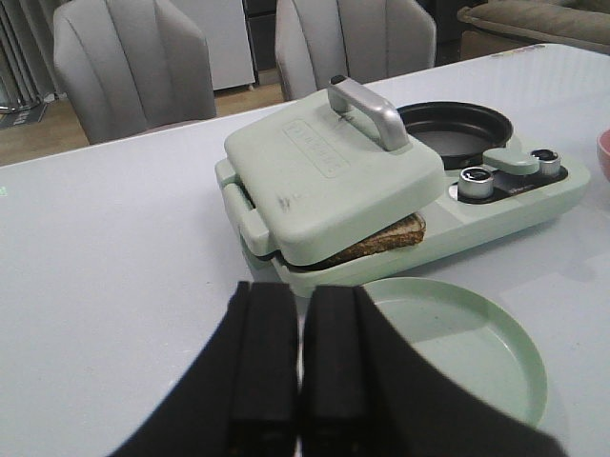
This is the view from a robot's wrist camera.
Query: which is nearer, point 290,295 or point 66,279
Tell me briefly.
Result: Pretty sure it's point 290,295.
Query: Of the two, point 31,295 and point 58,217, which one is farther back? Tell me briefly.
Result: That's point 58,217.
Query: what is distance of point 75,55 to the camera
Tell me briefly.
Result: 1478 millimetres.
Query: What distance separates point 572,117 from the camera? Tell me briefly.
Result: 741 millimetres, roughly.
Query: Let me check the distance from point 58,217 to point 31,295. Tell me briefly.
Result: Around 165 millimetres.
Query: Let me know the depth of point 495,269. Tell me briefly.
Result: Point 495,269 sits about 467 millimetres away.
